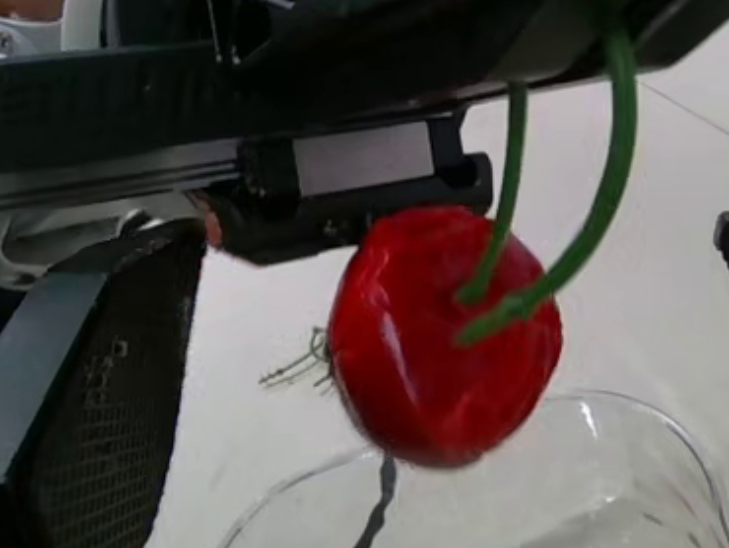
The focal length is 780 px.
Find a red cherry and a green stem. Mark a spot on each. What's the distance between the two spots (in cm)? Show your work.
Red cherry: pixel (436, 403), depth ≈ 8.1 cm
Green stem: pixel (475, 290), depth ≈ 8.5 cm
Gap across the image ≈ 1.2 cm
Depth gap = 8.5 - 8.1 = 0.4 cm
Straight-line distance = √(gap across the image² + depth gap²) = √(1.2² + 0.4²) = 1.3 cm
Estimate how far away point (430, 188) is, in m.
0.113
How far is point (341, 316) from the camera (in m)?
0.086
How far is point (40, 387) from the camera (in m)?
0.061
